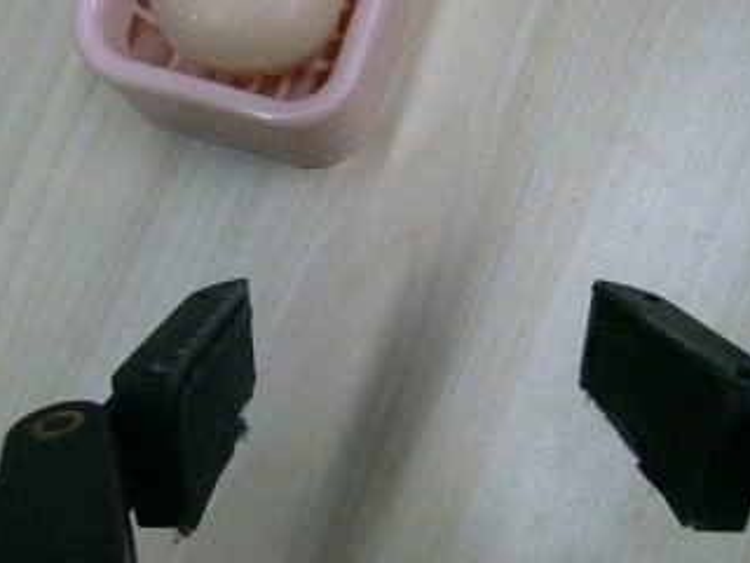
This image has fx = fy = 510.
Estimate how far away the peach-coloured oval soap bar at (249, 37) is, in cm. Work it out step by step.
Real size ~ 4.3 cm
Edge pixels: (167, 37), (329, 37)
Apparent size = 329 - 167 = 162 px
Depth = focal length * real size / apparent size = 510 * 4.3 / 162 = 13.5 cm
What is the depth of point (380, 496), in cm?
15.9
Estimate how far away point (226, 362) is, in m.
0.083
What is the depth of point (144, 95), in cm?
14.3
